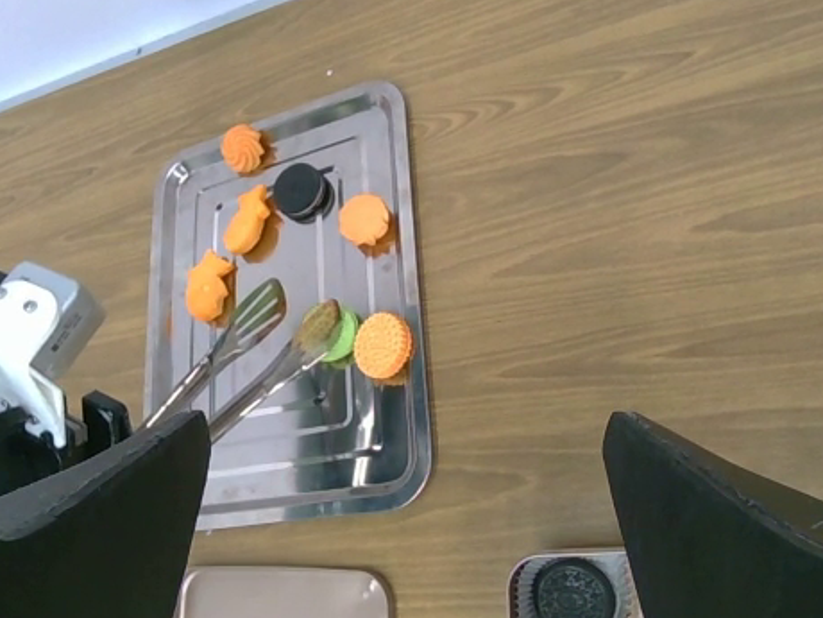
Ignoring sideways offset, the green cookie seen at (344, 339) is ahead of the fingertips along the approach axis by 263 millimeters.
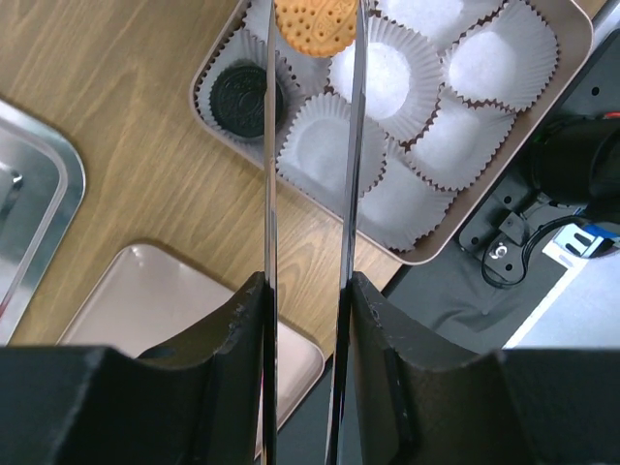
Ignoring sideways offset, the black cookie seen at (239, 98) is ahead of the fingertips along the approach axis by 146 millimeters.
